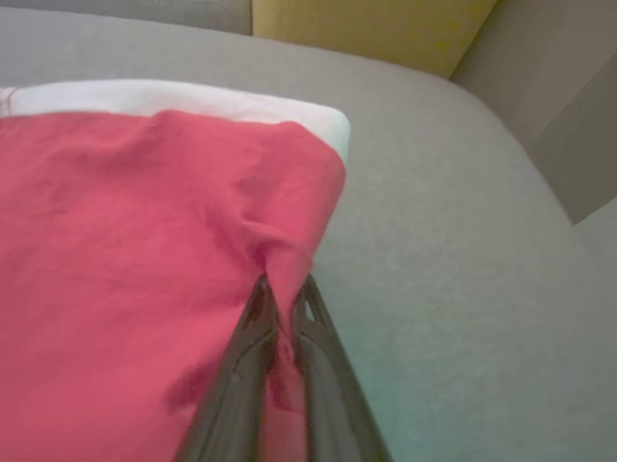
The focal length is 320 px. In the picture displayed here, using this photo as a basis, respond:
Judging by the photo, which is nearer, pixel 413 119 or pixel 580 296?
pixel 580 296

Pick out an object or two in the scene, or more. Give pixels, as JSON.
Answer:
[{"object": "garment", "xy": [81, 256]}]

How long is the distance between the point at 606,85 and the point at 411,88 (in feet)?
0.757

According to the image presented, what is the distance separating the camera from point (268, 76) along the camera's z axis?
273 millimetres

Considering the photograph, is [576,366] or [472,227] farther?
[472,227]

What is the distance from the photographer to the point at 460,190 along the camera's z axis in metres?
0.242

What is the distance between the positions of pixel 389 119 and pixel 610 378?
224 millimetres

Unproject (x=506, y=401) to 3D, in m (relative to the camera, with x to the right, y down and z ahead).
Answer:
(0.097, 0.084, 0.155)

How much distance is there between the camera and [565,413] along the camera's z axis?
158 mm

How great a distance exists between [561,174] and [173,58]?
1.630 feet

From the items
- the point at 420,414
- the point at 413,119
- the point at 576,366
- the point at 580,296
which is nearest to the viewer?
the point at 420,414

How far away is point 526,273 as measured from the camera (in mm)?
210

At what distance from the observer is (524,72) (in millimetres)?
439

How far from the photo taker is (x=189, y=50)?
0.890 feet

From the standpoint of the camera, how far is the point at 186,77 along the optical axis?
0.798 ft

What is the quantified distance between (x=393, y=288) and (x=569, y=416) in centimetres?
10.6

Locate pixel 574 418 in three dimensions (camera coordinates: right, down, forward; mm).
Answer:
(134, 94, 157)

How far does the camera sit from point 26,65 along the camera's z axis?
213 mm
